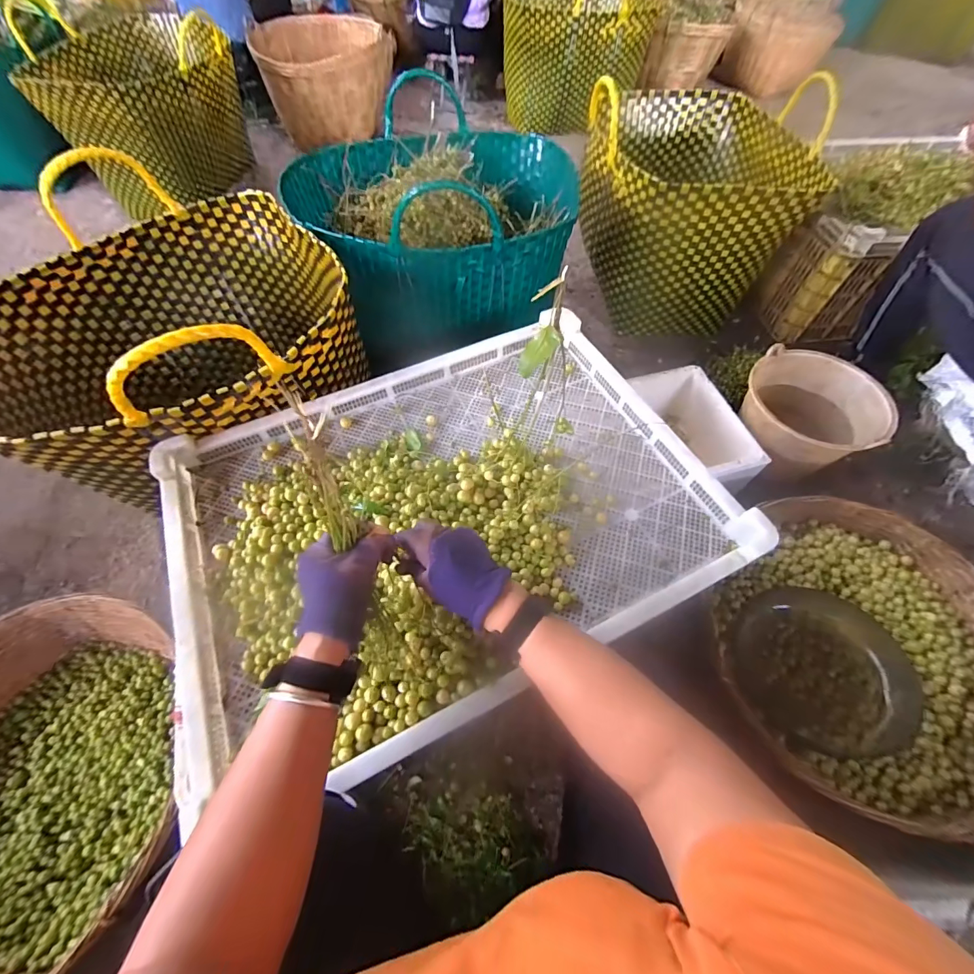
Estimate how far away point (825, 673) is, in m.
0.617
